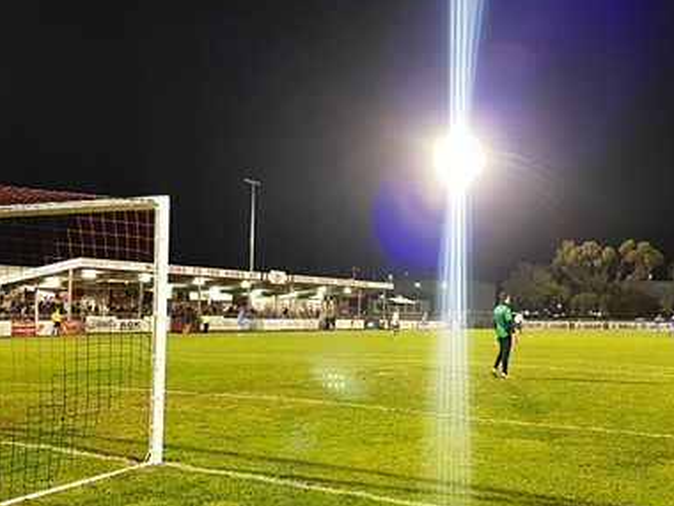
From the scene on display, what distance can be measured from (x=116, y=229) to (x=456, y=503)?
9059 millimetres

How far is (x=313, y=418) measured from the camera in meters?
11.2

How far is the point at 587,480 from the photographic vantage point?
23.5ft

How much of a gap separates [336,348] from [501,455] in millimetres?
23065

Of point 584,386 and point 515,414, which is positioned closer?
point 515,414

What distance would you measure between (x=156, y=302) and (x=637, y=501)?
5.30m

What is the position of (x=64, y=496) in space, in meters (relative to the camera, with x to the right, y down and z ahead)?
(-2.38, 2.14, 6.75)

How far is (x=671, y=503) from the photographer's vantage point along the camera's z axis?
631 cm

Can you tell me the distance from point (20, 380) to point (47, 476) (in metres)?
10.3

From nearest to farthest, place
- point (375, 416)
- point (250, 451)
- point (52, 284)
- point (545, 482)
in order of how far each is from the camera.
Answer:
1. point (545, 482)
2. point (250, 451)
3. point (375, 416)
4. point (52, 284)

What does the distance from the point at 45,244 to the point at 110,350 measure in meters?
14.2

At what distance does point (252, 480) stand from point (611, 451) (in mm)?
4337

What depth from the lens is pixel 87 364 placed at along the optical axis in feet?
72.9

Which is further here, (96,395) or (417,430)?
(96,395)

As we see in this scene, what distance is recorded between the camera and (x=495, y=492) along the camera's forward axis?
266 inches

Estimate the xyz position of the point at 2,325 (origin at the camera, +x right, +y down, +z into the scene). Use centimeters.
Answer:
(-1679, 371, 3930)

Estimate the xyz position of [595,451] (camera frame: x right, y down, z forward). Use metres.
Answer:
(3.10, 2.39, 8.63)

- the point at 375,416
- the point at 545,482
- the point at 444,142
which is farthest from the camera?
the point at 444,142

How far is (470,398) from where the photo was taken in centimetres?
1367

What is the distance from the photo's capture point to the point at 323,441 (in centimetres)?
931

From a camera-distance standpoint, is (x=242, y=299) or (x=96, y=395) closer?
(x=96, y=395)

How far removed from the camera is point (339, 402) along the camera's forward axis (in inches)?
518

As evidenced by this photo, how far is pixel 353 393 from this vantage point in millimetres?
14511
